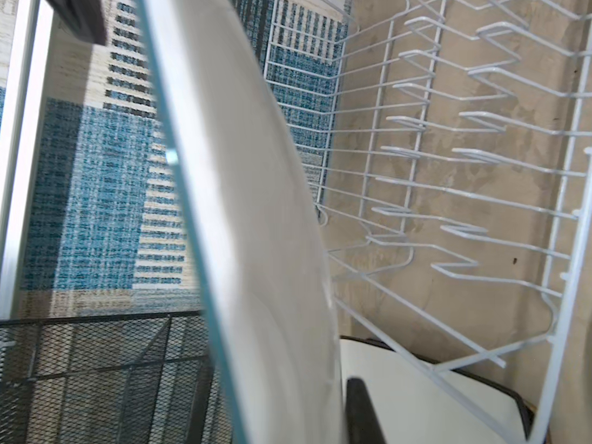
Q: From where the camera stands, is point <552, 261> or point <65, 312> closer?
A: point <552, 261>
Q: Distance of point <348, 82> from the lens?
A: 528 mm
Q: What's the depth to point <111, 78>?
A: 474 mm
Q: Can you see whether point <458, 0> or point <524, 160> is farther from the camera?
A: point <458, 0>
